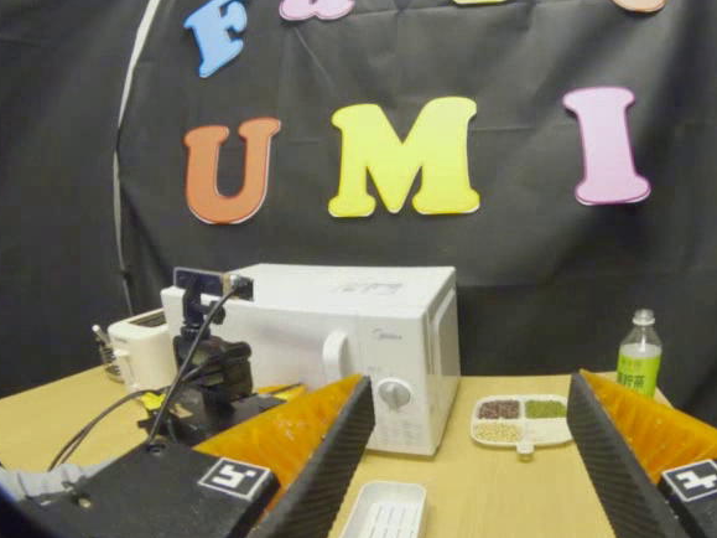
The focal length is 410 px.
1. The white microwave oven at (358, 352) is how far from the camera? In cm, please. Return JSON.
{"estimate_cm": 44.0}
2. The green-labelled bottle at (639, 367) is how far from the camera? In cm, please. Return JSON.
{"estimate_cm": 39.2}
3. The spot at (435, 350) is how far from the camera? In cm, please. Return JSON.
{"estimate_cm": 47.6}
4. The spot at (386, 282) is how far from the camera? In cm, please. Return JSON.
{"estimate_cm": 59.6}
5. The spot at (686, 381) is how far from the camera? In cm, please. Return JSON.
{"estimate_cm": 64.9}
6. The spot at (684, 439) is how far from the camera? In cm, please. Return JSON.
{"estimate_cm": 7.3}
